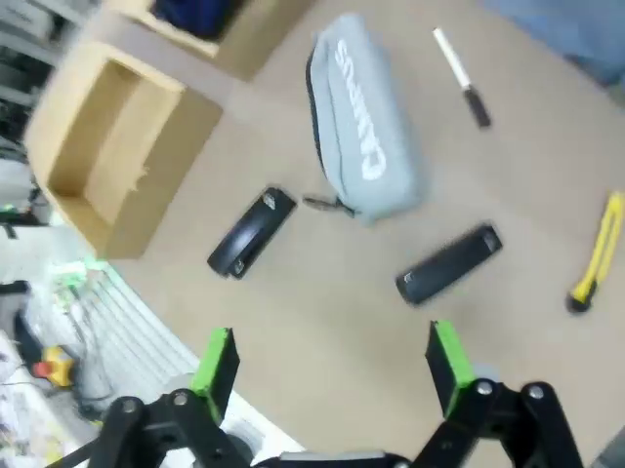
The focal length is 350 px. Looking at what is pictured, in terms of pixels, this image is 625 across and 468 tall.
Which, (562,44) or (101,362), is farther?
(101,362)

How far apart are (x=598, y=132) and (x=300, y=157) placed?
1.218 feet

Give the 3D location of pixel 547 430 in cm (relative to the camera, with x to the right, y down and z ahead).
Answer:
(6.3, 5.1, 7.1)

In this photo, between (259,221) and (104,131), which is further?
(104,131)

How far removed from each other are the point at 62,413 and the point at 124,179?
616mm

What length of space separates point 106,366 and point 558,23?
1.019 meters

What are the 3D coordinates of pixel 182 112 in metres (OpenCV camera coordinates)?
(-0.153, -0.150, 0.376)

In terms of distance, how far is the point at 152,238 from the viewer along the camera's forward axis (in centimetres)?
46.5

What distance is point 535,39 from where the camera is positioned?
32.8cm

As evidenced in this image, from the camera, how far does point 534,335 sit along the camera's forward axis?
1.098 ft

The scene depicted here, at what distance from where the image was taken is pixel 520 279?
34.1 centimetres

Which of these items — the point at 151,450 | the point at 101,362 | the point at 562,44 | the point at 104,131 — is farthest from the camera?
the point at 101,362

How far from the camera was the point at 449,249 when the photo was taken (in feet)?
1.070

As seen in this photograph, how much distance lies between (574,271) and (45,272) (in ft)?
2.933

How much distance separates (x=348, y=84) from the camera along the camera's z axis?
13.20 inches

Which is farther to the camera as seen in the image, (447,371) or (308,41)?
(308,41)

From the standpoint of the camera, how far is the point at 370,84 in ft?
1.032

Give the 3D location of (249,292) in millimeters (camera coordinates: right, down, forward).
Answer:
(-77, 63, 422)

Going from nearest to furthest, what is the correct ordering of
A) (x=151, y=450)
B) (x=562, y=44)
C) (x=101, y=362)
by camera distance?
1. (x=151, y=450)
2. (x=562, y=44)
3. (x=101, y=362)

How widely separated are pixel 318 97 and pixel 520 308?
322 millimetres

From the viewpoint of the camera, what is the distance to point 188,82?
456mm

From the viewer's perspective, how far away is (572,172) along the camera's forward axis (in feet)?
1.056

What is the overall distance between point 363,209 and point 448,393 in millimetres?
243
